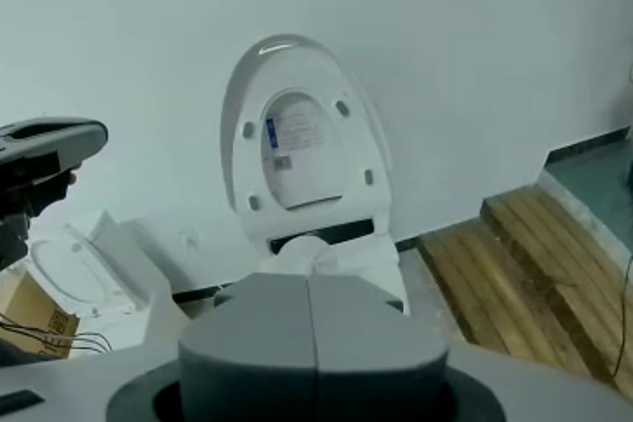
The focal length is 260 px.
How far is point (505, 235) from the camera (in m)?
1.02
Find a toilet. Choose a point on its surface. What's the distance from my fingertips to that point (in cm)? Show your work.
Where the fingertips would meet: at (293, 320), depth: about 10.7 cm
Toilet: at (303, 145), depth: about 70.0 cm
Forward = object depth - fingertip depth = 70.0 - 10.7 = 59.3 cm
Right of the fingertips: about -1.0 cm
Down from the fingertips: about -19.4 cm
Straight-line distance = sqrt(forward^2 + right^2 + down^2) = sqrt(59.3^2 + (-1.0)^2 + (-19.4)^2) = 62.4 cm
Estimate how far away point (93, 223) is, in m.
0.68
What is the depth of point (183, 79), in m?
0.63
